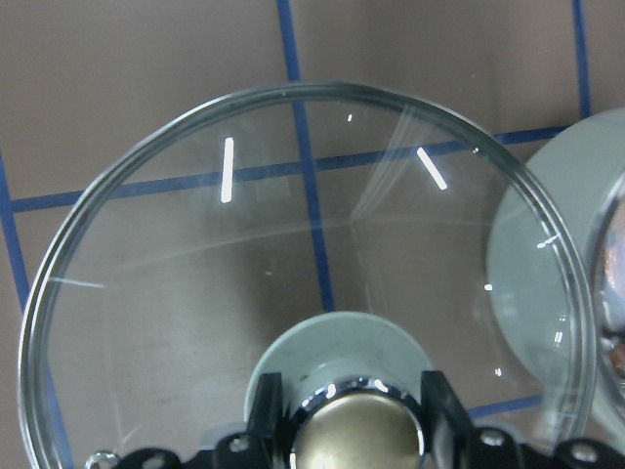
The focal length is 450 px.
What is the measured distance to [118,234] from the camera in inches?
13.76

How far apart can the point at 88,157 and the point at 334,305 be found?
0.238 meters

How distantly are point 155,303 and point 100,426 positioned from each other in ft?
0.340

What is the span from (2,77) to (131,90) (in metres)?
0.099

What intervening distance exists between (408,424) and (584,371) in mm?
125

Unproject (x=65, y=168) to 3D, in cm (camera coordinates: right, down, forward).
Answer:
(-20.2, -5.5, 36.6)

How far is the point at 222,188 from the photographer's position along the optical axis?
36.9cm

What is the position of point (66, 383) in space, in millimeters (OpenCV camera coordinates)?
(-193, 115, 352)

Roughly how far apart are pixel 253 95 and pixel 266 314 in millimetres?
227

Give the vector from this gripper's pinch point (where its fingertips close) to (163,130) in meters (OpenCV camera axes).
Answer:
(-0.075, -0.101, 0.027)

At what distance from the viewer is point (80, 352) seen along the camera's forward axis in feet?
1.173

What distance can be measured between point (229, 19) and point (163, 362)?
288 mm

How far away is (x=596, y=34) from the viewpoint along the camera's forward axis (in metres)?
0.409

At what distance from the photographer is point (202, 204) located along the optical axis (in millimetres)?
368

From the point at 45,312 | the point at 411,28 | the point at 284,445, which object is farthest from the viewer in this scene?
the point at 411,28

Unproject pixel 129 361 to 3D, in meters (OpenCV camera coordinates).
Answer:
(-0.151, 0.101, 0.367)

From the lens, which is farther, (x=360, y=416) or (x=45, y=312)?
(x=45, y=312)

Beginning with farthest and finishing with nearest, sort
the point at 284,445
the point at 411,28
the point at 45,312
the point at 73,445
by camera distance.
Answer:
the point at 411,28 > the point at 73,445 > the point at 45,312 > the point at 284,445

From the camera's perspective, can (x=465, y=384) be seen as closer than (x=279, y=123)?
No

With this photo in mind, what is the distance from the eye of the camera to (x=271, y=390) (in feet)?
0.466

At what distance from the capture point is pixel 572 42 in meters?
0.407

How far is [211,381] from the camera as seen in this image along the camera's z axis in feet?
1.259

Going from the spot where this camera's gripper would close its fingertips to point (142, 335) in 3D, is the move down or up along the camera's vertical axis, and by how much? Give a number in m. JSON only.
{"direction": "down", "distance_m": 0.024}

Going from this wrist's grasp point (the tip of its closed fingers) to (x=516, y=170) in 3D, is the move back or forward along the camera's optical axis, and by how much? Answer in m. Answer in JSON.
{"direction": "forward", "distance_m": 0.046}

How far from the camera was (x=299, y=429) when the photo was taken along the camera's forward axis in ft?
0.426

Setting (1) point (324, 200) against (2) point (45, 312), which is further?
(1) point (324, 200)

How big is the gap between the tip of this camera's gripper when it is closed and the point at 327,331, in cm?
2.5
